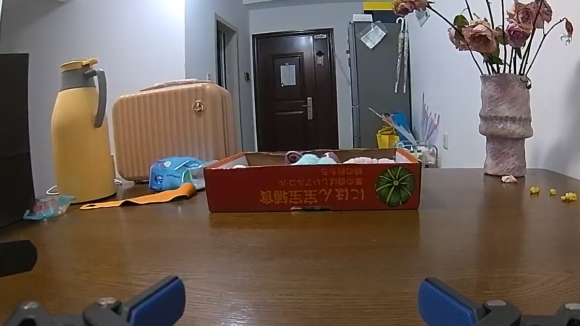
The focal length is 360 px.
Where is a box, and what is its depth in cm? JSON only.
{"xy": [266, 185], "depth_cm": 53.6}
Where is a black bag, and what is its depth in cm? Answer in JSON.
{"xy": [0, 190], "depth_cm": 48.4}
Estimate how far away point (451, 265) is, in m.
0.322
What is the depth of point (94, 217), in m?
0.559
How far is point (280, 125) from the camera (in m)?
5.151
